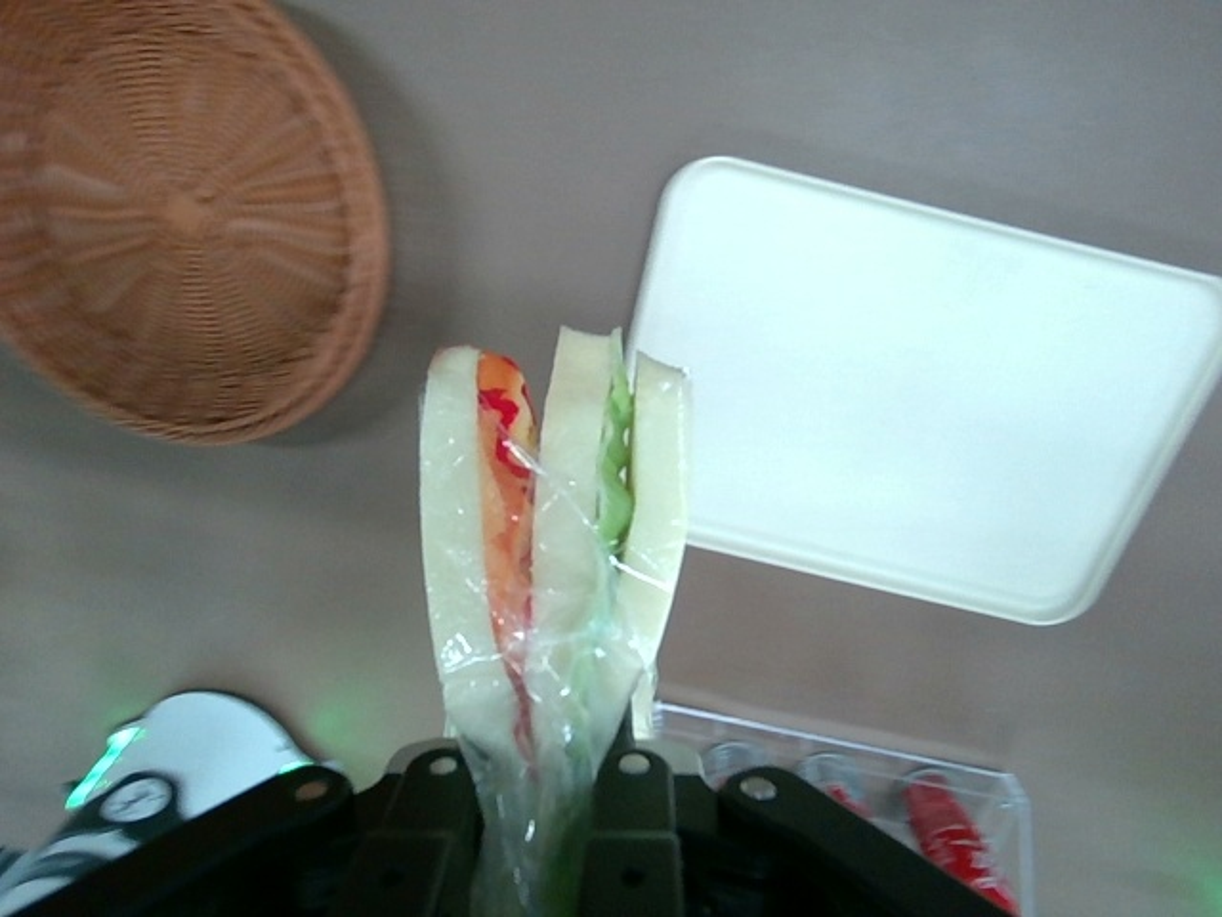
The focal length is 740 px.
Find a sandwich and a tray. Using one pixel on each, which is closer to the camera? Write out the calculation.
Sandwich: pixel (550, 574), depth: about 13.3 cm
Tray: pixel (917, 394), depth: about 50.9 cm
Comparison: 13.3 < 50.9
Closer: sandwich
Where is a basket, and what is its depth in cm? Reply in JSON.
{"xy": [172, 222], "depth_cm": 49.4}
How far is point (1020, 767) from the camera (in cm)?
61.8
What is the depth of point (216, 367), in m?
0.528
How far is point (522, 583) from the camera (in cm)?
13.1
